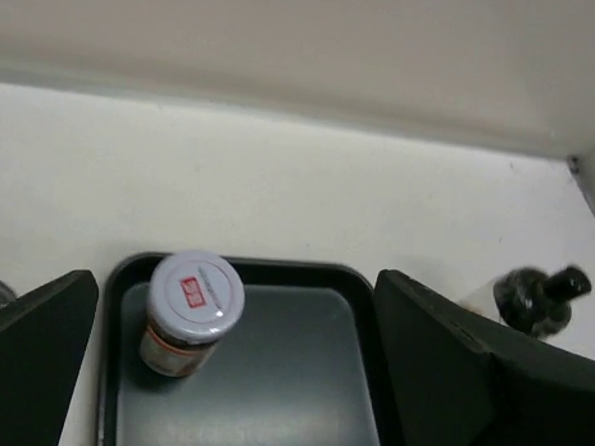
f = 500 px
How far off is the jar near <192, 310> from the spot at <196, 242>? 14.5 cm
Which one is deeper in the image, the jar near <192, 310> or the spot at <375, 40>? The spot at <375, 40>
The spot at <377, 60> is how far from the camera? 55.0 cm
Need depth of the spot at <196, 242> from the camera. 44.9 cm
